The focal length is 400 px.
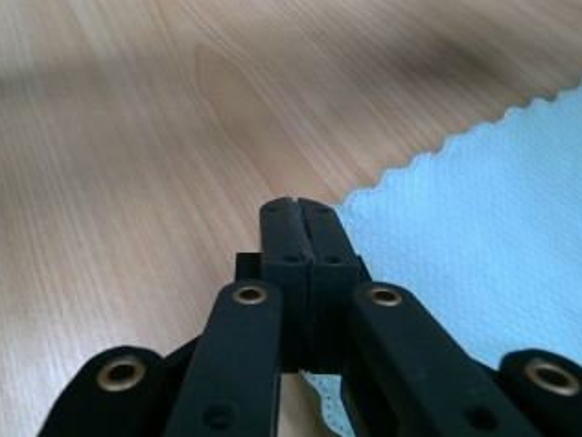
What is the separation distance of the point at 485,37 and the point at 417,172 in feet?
0.366

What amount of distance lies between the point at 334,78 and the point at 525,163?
9.0 centimetres

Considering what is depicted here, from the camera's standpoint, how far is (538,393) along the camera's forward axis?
56mm

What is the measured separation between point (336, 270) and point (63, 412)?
50mm

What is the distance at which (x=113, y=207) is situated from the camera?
0.453 feet

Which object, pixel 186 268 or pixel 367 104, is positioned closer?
pixel 186 268

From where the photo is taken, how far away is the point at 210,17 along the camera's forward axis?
0.205 meters

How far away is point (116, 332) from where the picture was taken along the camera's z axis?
4.55 inches

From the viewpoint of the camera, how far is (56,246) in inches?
5.01

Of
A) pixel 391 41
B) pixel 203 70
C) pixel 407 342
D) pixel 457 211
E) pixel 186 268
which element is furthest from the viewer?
pixel 391 41

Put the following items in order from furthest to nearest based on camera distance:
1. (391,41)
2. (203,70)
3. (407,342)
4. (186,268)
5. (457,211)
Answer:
(391,41), (203,70), (457,211), (186,268), (407,342)

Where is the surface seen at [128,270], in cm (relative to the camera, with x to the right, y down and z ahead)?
(-5.3, 1.7, 12.6)

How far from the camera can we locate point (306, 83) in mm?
185

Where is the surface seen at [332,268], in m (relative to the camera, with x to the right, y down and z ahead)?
(0.008, 0.010, 0.078)

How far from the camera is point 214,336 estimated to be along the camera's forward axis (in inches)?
2.40

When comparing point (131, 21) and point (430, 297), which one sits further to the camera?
point (131, 21)

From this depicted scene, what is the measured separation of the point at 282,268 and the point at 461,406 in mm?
38

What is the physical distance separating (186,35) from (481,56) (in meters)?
0.150

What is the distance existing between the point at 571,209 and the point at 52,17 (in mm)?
250

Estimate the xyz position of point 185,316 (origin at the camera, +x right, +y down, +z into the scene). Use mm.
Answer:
(-33, 30, 121)

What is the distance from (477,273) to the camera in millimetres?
142

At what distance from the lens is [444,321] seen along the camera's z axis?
13.1 cm

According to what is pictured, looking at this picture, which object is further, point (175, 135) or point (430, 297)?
point (175, 135)
